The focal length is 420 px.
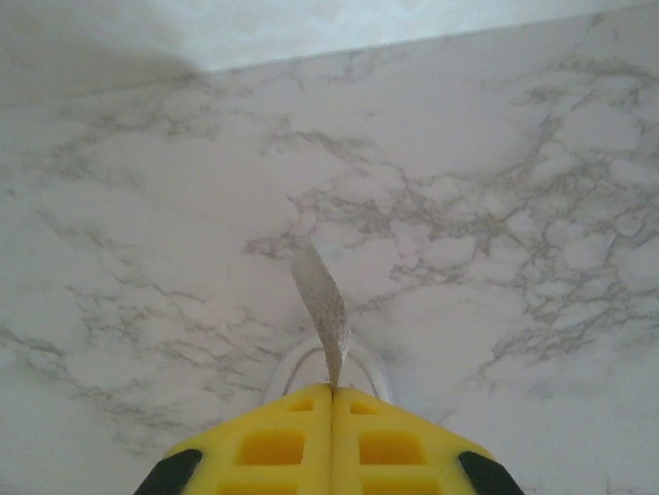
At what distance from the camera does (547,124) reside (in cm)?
32.1

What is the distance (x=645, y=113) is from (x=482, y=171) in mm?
130

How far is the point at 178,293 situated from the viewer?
32.9 centimetres

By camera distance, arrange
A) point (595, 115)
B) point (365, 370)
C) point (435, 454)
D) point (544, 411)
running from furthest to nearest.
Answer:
point (595, 115)
point (544, 411)
point (365, 370)
point (435, 454)

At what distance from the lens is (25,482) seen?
1.014 ft

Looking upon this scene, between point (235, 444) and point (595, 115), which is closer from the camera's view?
point (235, 444)

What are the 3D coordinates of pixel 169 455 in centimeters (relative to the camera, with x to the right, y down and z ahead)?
(-2.5, 3.2, 6.4)

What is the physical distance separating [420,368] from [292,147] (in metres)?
0.201

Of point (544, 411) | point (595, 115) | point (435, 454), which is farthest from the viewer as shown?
point (595, 115)

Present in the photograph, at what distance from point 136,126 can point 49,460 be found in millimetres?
281

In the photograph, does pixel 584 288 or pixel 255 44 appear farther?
pixel 255 44

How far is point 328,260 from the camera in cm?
31.9

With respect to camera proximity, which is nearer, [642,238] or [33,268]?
[642,238]

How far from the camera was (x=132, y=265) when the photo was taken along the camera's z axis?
34.1cm

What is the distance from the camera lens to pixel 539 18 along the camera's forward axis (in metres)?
0.341

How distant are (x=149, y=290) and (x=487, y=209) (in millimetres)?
273

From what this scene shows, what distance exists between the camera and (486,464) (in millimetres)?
61

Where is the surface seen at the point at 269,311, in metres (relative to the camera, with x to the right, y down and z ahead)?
(-0.046, 0.049, 0.316)

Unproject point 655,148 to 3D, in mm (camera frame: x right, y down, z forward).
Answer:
(242, -74, 306)

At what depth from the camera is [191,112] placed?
36.9cm

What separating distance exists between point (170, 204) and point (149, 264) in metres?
0.053

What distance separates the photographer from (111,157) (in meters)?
0.369

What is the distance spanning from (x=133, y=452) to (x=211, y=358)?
0.289 feet
